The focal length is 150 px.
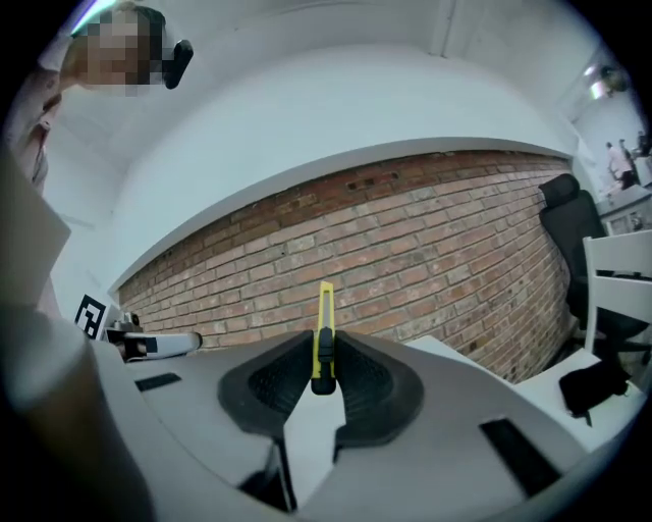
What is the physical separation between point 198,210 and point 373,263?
2.393ft

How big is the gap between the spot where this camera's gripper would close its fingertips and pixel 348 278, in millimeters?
431

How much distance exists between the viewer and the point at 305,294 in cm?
54.0

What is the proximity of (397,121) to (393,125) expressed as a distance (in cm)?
4.0

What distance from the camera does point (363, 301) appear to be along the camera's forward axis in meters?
0.510

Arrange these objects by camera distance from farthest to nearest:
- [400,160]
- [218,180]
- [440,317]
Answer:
[400,160]
[218,180]
[440,317]

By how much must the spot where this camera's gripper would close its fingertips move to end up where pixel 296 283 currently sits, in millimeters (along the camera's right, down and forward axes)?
(-105, 39, 444)

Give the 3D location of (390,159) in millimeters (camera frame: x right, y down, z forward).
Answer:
(280, -441, 587)

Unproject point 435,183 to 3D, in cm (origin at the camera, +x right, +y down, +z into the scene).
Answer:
(46.6, -32.8, 54.6)

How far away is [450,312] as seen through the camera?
17.97 inches

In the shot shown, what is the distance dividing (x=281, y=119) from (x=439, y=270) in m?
0.907

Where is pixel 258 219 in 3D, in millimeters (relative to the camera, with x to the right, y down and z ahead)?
(-300, -168, 620)

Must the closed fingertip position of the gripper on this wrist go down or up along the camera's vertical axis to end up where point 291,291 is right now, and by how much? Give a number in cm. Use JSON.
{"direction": "down", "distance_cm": 6.6}

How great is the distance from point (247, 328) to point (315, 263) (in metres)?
0.383

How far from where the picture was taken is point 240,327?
0.547 m

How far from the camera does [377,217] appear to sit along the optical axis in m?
0.554

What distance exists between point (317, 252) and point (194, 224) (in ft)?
1.910

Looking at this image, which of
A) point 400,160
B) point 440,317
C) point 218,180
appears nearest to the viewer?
point 440,317

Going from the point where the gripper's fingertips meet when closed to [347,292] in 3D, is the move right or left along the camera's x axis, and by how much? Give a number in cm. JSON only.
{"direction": "right", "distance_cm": 7.7}

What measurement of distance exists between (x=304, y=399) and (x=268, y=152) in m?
0.815

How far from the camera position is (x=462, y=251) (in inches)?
19.17

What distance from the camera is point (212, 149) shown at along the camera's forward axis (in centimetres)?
57.2

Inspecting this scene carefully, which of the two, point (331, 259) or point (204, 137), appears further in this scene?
point (204, 137)

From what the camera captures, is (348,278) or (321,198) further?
(321,198)

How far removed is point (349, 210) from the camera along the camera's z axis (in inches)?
22.55

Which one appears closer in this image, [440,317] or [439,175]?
[440,317]

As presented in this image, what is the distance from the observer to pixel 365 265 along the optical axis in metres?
0.532
